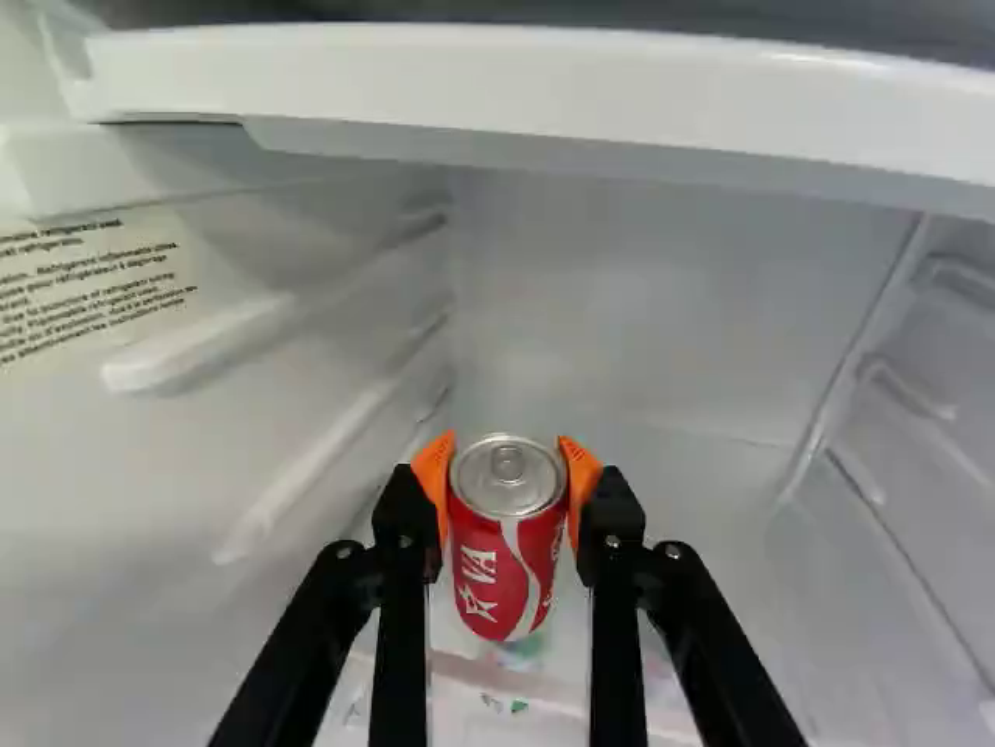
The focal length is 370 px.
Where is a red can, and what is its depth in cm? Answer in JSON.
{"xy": [506, 478], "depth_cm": 16.0}
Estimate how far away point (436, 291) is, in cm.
33.2
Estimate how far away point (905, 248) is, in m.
0.278
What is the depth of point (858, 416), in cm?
31.7
